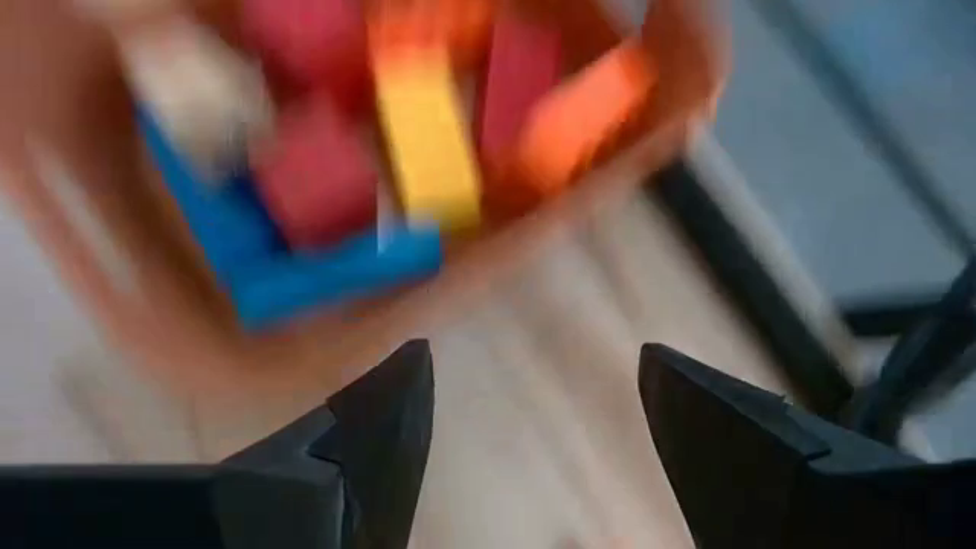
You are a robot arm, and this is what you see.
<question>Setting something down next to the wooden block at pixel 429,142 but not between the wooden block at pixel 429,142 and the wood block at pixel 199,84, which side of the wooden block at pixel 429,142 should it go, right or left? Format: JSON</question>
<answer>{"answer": "right"}</answer>
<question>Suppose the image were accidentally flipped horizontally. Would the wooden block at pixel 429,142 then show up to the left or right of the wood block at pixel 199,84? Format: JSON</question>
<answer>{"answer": "left"}</answer>
